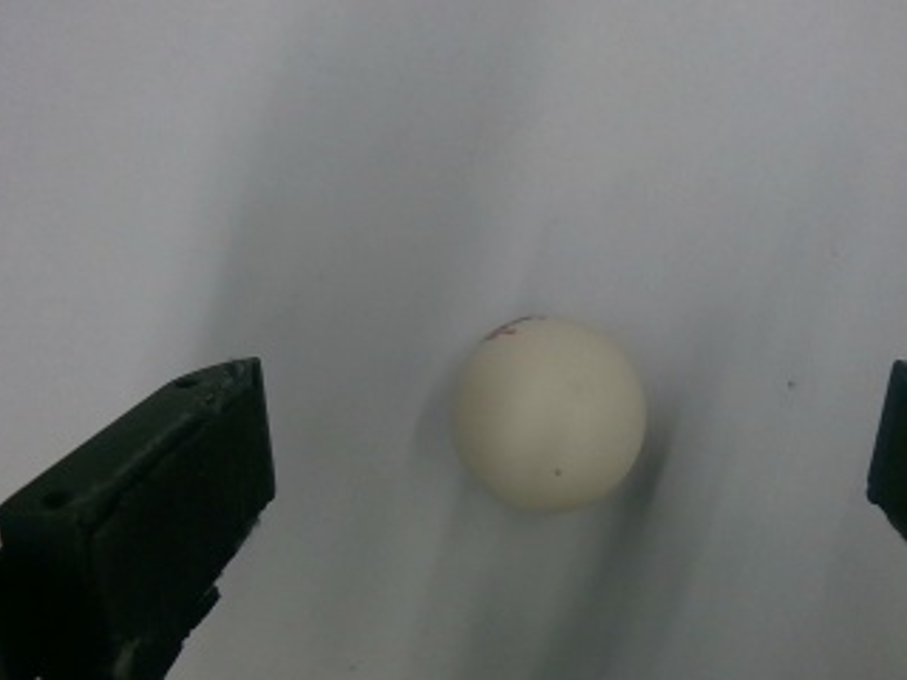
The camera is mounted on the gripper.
Question: 8 centimeters wide hole, the white ball pass or not
(A) No
(B) Yes
Answer: B

Question: the depth at the white ball?
(A) 11.2 centimeters
(B) 3.3 centimeters
(C) 6.1 centimeters
(D) 20.7 centimeters
Answer: A

